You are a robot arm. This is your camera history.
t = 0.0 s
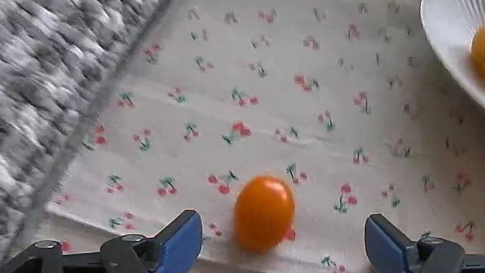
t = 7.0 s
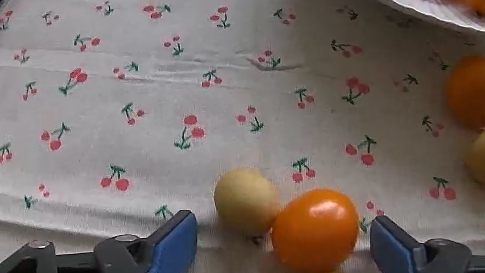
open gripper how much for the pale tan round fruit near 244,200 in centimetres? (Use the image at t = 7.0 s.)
2.7 cm.
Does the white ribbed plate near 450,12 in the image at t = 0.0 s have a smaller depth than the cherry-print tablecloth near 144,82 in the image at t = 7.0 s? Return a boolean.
False
